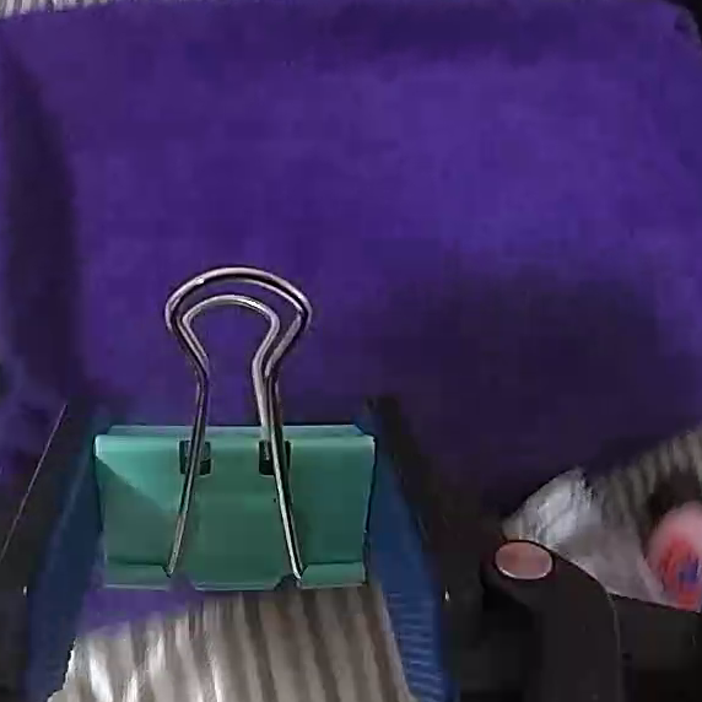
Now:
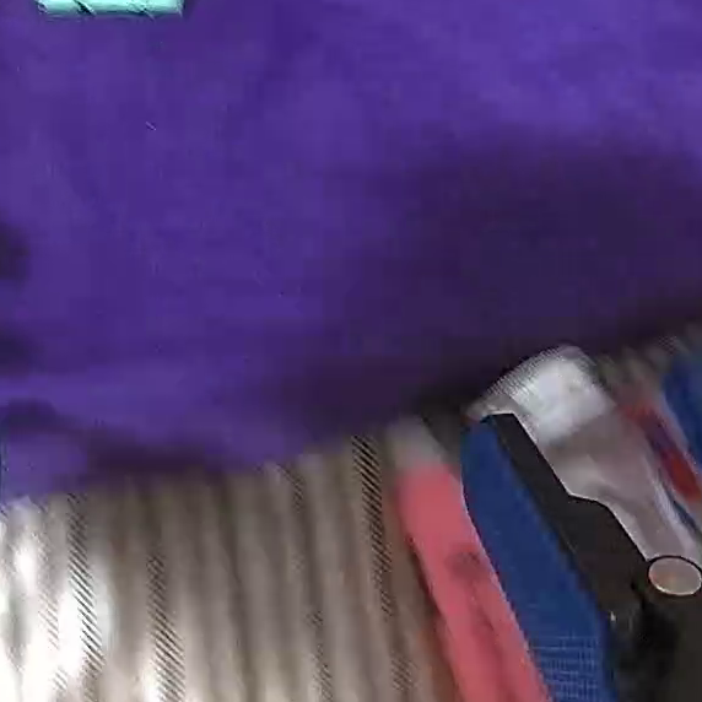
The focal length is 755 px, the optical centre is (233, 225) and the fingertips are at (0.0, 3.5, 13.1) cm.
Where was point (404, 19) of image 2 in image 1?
[416, 197]
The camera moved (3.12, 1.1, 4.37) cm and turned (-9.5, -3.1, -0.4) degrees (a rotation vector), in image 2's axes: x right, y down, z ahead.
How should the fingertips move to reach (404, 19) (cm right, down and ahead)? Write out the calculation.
Same point in image 1: (416, 197)
Lens distortion: small
Corrected for the turn = (416, 197) rotated by (9.5, 3.1, 0.4) degrees = (465, 70)
Shift in x = 465 − 404 = 61 px
Pixels from centre = 465 − 233 = 232 px
Depth = (focal length × move right − pixels from centre × move ahead) ÷ shift = (755 × 3.12 − 232 × 4.37) ÷ 61 = (2355.6 − 1013.84) ÷ 61 = 1341.76 ÷ 61 = 22.0 cm
Right of the camera ≈ 5.2 cm
Down from the camera ≈ -6.3 cm
Offset = (right, down, depth) − fingertips = (5.2, -6.3, 22.0) − (0.0, 3.5, 13.1) = (5.2, -9.8, 8.9) cm
Between the fingers? no
